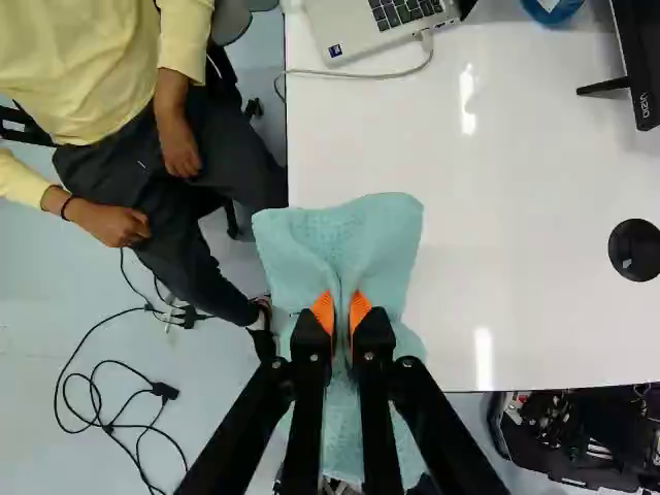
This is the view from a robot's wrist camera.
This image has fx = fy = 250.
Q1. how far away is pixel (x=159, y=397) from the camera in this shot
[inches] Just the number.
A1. 46.4

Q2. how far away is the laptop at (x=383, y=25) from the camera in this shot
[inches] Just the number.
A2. 14.6

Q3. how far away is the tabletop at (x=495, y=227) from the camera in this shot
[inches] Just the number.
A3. 13.8

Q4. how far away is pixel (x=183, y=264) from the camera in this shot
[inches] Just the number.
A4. 24.5

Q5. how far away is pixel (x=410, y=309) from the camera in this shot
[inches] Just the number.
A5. 13.8

